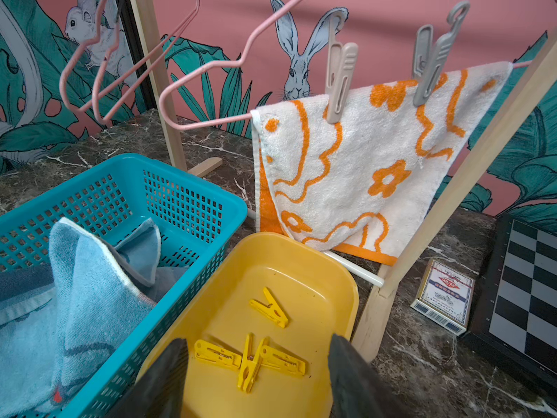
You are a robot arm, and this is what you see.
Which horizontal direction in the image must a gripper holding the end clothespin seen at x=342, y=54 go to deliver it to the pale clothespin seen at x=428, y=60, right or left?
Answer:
right
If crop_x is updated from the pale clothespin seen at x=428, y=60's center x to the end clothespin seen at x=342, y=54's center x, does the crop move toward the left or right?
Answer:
left
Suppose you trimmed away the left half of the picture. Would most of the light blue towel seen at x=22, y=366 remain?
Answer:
no
